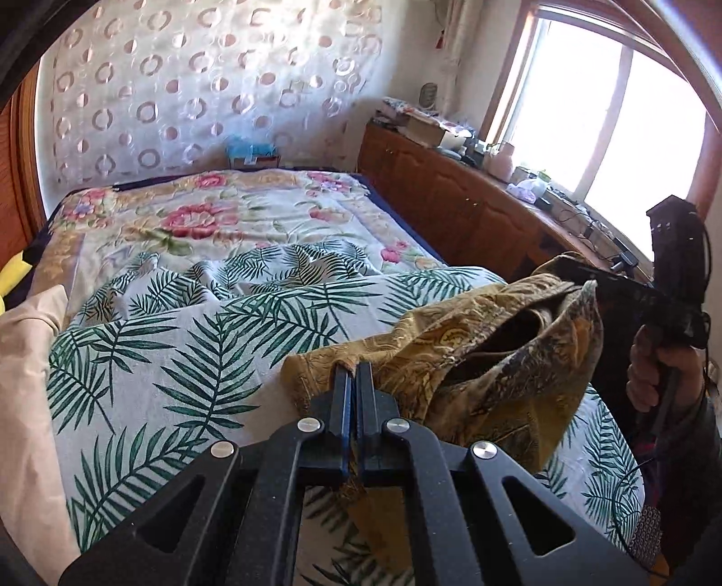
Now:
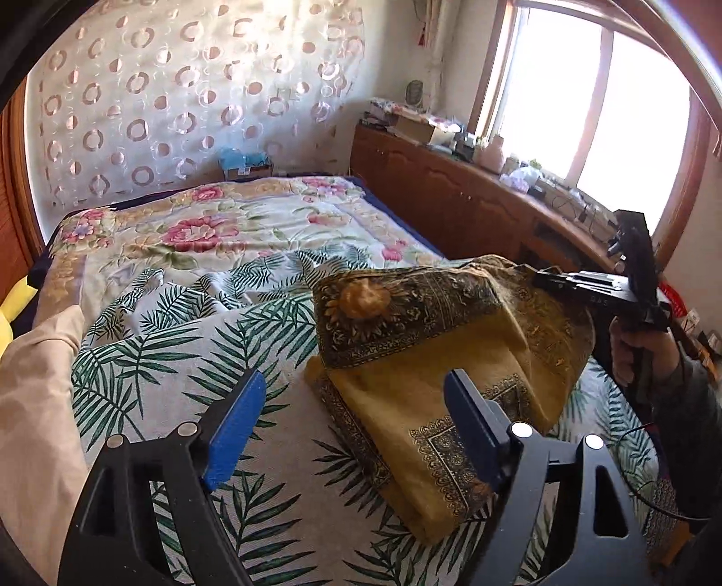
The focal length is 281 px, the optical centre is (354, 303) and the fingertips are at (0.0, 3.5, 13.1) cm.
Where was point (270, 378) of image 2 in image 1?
[243, 377]
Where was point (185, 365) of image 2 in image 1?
[158, 355]
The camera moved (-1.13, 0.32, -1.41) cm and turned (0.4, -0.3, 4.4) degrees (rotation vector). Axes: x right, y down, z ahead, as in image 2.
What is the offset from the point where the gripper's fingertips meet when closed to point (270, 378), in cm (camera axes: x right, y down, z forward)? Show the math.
Same point in image 1: (243, 377)
Lens distortion: too large to triangulate
Depth: about 19.5 cm
Right of the camera: about -6.2 cm
Down from the camera: about 5.6 cm
Offset = (right, down, depth) - fingertips = (-6.2, 5.6, 19.5) - (0.0, 3.5, 13.1) = (-6.2, 2.1, 6.4) cm
Between the fingers? no
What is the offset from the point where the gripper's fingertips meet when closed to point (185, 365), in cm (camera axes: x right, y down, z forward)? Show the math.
Same point in image 1: (158, 355)
Lens distortion: too large to triangulate
Depth: about 18.3 cm
Right of the camera: about -13.0 cm
Down from the camera: about 4.8 cm
Offset = (right, down, depth) - fingertips = (-13.0, 4.8, 18.3) - (0.0, 3.5, 13.1) = (-13.0, 1.3, 5.2) cm
Between the fingers? no
